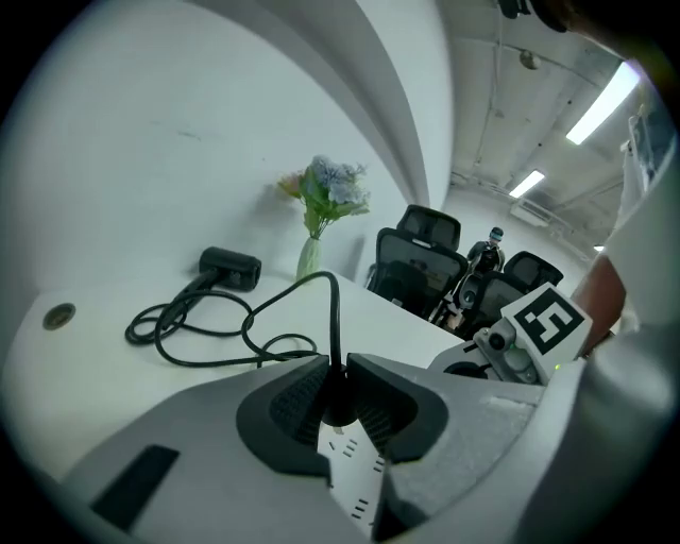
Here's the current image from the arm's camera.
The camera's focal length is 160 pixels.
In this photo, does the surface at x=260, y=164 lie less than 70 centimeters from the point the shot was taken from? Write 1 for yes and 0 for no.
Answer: 1
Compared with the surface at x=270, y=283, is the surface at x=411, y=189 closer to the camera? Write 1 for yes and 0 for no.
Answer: 0
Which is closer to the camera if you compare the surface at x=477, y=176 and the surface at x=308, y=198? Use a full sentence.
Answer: Out of the surface at x=477, y=176 and the surface at x=308, y=198, closest to the camera is the surface at x=308, y=198.
